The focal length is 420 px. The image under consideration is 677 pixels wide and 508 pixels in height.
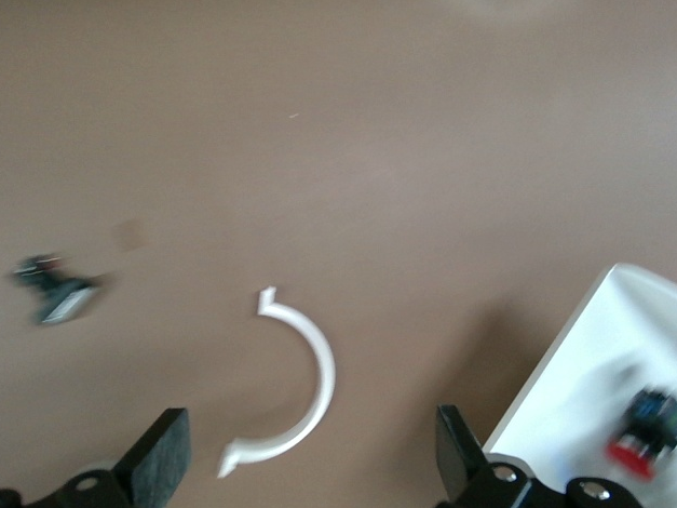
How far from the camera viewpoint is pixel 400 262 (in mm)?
493

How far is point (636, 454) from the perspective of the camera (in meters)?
0.441

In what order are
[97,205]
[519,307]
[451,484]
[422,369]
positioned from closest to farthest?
[451,484] → [97,205] → [422,369] → [519,307]

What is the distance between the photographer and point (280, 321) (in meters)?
0.459

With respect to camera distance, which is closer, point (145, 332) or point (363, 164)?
point (145, 332)

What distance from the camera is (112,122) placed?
0.425 metres

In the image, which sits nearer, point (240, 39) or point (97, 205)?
point (97, 205)

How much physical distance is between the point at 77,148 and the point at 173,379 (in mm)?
253

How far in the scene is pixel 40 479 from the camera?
40.2 cm

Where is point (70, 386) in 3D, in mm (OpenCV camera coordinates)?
(-264, 131, 410)

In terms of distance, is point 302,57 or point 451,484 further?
point 302,57

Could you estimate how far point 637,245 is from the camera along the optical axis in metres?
0.572

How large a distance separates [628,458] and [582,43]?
1.701 feet

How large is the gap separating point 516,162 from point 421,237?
164mm

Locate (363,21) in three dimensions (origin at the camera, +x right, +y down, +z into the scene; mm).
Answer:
(29, -273, 490)

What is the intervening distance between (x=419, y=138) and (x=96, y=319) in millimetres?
405

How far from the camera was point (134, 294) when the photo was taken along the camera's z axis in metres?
0.426

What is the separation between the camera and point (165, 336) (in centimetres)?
43.2

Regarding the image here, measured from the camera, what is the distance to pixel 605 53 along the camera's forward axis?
22.39 inches

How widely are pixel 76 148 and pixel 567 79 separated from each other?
0.597m

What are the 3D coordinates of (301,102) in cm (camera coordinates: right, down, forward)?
(-4.1, -17.0, 47.1)

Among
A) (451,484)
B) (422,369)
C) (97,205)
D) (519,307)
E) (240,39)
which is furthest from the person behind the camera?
(519,307)

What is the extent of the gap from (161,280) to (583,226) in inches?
20.80
